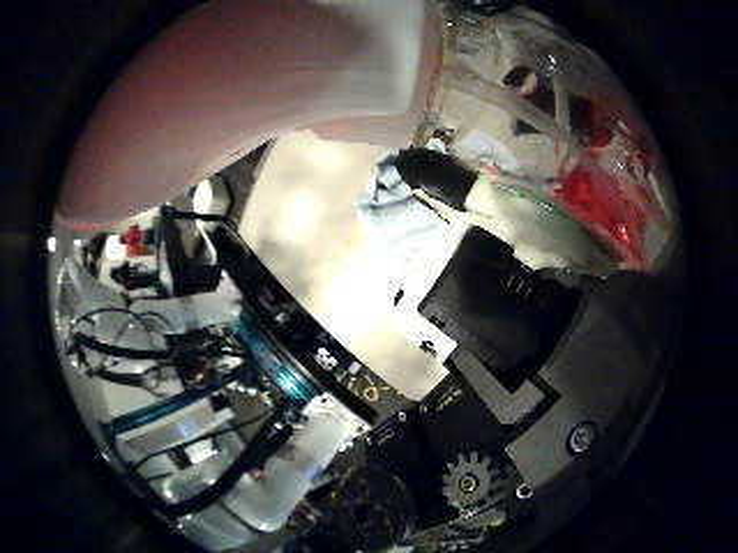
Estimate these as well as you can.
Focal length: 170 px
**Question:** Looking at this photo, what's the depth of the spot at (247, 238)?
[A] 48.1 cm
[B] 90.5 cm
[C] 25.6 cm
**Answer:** [A]

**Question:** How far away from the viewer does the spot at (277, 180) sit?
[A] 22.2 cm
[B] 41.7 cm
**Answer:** [B]

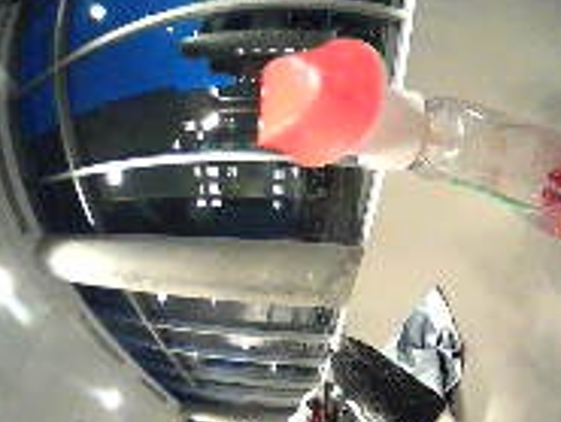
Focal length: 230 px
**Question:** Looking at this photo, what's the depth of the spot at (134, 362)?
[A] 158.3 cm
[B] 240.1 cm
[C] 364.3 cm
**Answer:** [C]

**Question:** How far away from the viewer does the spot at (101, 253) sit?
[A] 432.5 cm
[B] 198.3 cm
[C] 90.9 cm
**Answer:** [B]

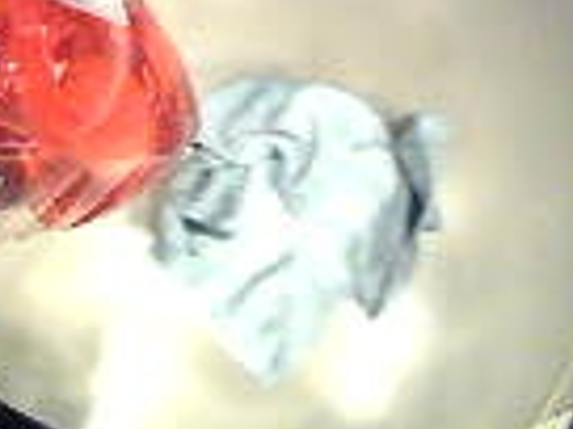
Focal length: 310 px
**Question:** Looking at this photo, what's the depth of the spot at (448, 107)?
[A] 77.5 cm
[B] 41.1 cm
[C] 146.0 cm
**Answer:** [B]

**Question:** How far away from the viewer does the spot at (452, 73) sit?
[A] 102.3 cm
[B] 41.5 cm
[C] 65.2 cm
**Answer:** [B]

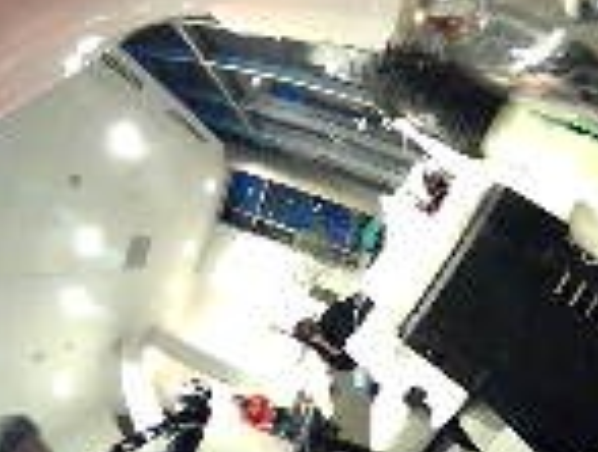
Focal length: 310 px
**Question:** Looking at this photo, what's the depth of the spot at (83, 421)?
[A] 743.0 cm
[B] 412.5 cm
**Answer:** [B]

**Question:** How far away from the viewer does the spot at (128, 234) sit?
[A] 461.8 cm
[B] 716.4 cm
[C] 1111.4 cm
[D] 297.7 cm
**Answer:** [A]

